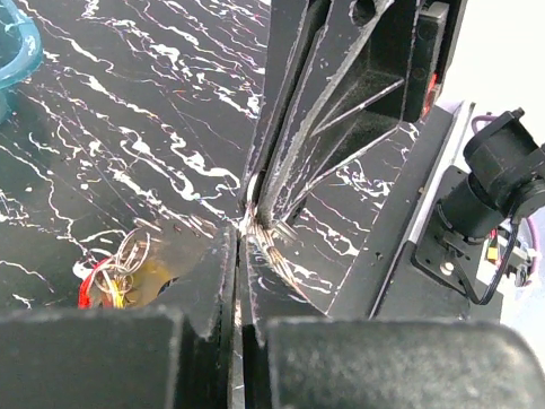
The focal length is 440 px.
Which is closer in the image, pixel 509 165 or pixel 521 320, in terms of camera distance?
pixel 509 165

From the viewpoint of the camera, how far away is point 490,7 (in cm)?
65.9

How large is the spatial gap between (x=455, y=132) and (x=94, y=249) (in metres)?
0.552

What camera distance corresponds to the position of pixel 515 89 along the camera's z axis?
72.3 cm

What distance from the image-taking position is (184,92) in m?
0.543

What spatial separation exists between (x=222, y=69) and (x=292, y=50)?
470 mm

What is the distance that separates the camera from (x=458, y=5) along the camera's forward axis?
160mm

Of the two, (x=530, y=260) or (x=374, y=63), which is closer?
(x=374, y=63)

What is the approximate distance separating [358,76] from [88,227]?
30.3 centimetres

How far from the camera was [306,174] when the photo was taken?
169mm

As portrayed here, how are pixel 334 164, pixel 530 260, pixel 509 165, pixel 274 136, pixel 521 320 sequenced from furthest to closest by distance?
pixel 530 260
pixel 521 320
pixel 509 165
pixel 334 164
pixel 274 136

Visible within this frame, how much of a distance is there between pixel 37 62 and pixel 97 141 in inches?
3.79

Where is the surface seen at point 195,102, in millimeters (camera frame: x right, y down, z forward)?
(-96, -127, 538)

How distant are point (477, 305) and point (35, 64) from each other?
0.499m

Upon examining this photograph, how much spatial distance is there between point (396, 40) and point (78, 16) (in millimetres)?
547

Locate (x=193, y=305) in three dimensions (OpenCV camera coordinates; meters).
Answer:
(-0.015, 0.020, 0.086)

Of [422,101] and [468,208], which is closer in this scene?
[422,101]

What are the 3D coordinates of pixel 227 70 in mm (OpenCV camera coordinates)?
(-63, -185, 599)

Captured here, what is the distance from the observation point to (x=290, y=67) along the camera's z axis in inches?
6.03

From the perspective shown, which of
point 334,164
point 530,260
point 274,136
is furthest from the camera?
point 530,260

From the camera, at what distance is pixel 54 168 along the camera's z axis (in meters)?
0.414

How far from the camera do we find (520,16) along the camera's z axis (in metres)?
0.652

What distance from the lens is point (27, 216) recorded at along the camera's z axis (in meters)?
0.375
